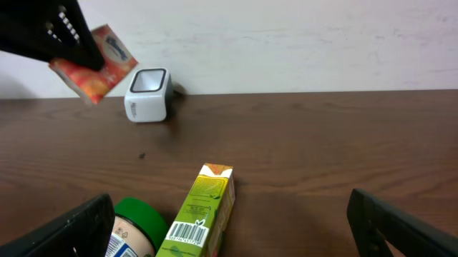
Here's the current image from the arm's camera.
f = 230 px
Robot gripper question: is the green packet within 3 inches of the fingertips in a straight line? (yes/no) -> No.
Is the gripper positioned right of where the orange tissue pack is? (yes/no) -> Yes.
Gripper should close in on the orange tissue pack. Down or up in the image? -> Up.
